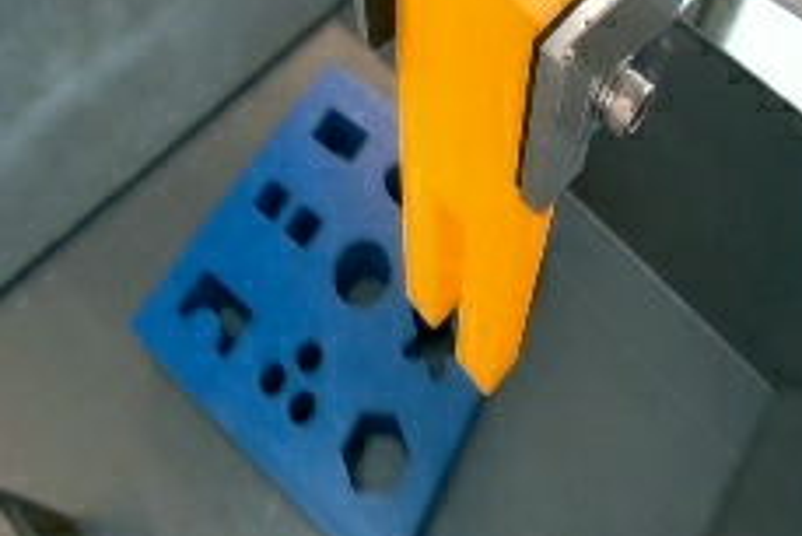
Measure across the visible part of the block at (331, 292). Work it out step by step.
True size ≈ 22.8 cm
Edge pixels: (231, 192), (469, 430)
Size in the image = √((469 - 231)² + (430 - 192)²) = 337 px
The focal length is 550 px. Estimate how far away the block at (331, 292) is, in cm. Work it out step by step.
Depth = focal length · true size / size in the image = 550 · 22.8 / 337 = 37.2 cm
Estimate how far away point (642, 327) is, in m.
0.44
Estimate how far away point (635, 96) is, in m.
0.11
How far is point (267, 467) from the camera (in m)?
0.35
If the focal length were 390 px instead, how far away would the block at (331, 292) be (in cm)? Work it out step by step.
Depth = focal length · true size / size in the image = 390 · 22.8 / 337 = 26.4 cm
